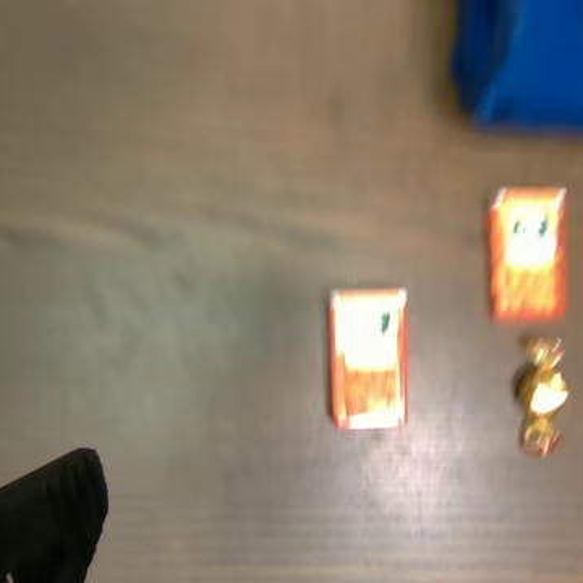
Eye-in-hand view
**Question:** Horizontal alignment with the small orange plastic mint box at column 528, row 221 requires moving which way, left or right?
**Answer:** Right.

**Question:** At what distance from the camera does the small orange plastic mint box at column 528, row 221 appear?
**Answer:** 28.3 cm.

